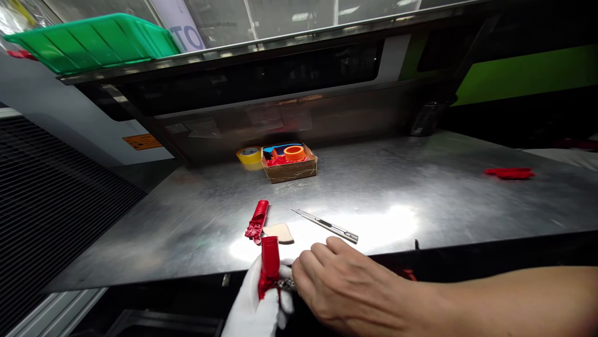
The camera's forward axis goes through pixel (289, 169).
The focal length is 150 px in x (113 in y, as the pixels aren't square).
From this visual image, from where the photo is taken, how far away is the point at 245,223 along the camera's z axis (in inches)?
13.74

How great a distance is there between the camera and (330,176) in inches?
17.94

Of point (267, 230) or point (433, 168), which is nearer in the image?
point (267, 230)

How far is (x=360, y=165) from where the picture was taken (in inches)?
19.02

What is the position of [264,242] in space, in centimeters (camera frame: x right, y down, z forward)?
(-3.8, 14.5, 22.2)

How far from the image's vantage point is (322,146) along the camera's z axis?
679mm

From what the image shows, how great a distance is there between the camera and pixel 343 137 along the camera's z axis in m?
0.654

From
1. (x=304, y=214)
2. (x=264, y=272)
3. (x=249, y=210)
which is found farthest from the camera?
(x=249, y=210)

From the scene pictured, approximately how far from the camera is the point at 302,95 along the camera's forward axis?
1.748ft

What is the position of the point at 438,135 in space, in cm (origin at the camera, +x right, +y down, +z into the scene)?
(60.9, -18.4, 61.0)

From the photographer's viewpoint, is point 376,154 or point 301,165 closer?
point 301,165

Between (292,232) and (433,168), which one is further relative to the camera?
(433,168)

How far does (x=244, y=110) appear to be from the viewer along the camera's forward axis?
555 millimetres

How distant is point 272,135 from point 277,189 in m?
0.343

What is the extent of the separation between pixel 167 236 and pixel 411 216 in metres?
0.548

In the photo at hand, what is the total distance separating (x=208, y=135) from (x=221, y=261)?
54.6 cm

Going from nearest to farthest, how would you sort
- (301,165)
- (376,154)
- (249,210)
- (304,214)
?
(304,214) → (249,210) → (301,165) → (376,154)

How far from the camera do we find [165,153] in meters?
0.671

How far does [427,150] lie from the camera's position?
1.674 feet

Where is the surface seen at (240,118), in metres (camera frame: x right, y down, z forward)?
(-0.207, -0.285, 0.625)

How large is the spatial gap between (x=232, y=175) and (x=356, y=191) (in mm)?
420

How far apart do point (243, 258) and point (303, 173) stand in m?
0.299

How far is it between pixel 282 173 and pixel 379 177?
275mm
